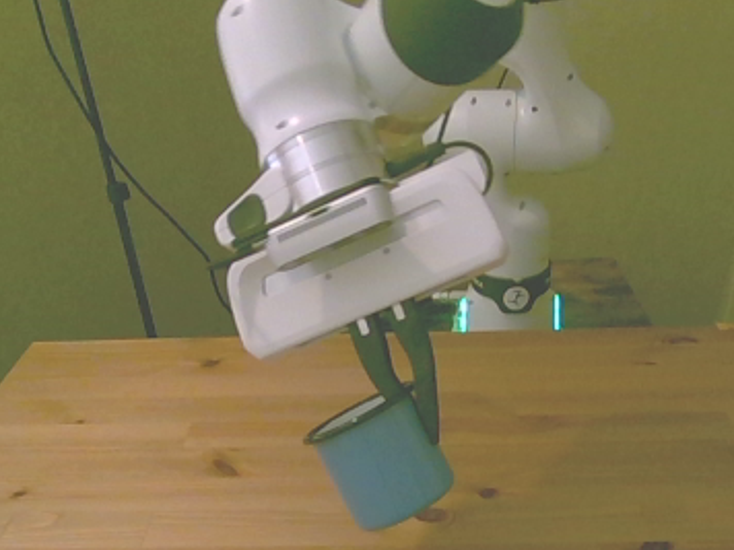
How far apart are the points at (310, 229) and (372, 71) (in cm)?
12.3
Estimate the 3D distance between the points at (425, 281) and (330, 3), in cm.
22.3
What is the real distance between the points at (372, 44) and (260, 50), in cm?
7.7
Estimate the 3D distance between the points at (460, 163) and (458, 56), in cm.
6.8
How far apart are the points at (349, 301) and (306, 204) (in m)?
0.072
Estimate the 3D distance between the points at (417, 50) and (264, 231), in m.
0.158
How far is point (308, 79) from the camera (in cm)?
54.3
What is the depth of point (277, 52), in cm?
54.1
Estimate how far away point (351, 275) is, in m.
0.562
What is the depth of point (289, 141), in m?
0.542
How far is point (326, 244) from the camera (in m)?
0.568
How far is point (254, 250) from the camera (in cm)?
56.7
